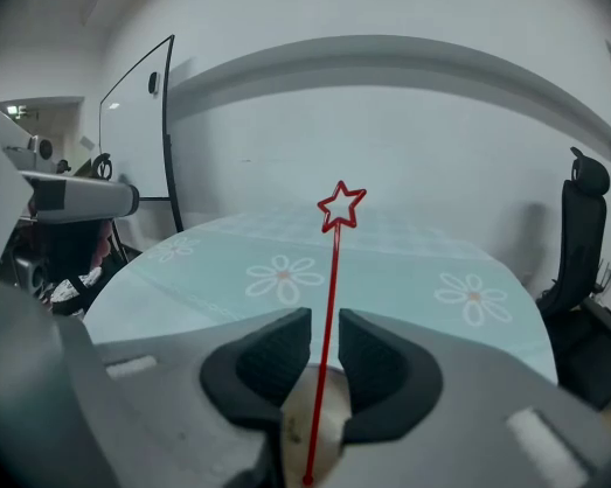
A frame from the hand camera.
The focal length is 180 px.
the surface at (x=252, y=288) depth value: 33.0 cm
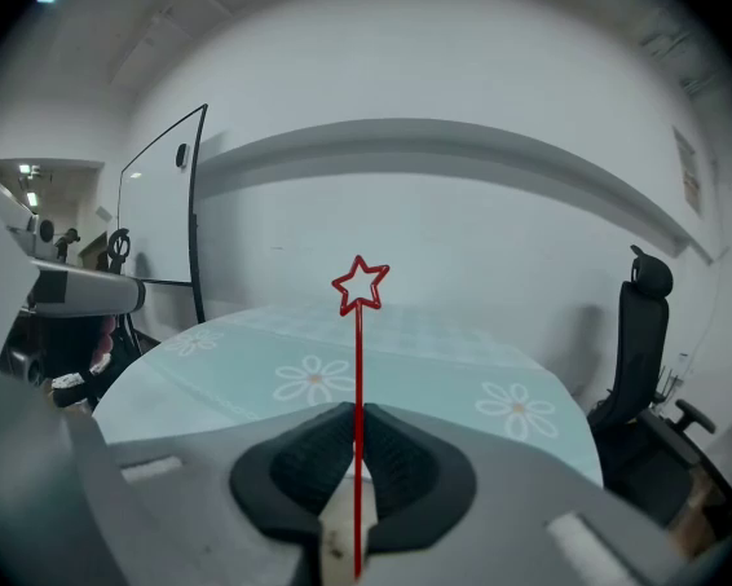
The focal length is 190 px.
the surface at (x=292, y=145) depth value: 76.8 cm
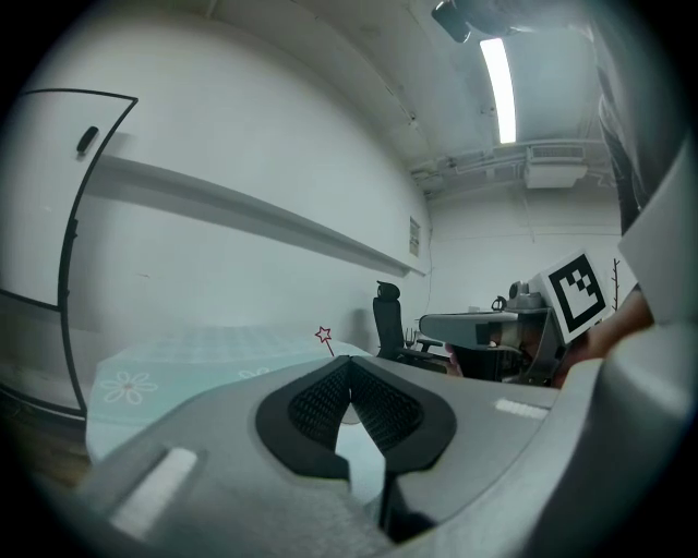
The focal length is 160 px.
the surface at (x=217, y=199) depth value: 73.4 cm
